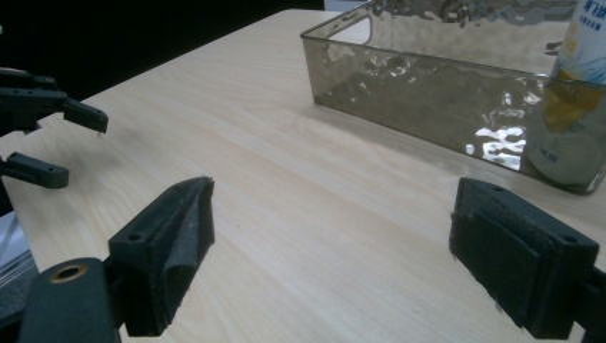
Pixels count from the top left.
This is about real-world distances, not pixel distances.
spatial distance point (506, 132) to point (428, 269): 11 cm
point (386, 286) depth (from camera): 18 cm
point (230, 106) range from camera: 39 cm
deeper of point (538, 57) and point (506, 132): point (538, 57)
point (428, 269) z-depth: 19 cm
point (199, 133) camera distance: 35 cm
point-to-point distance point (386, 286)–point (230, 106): 29 cm
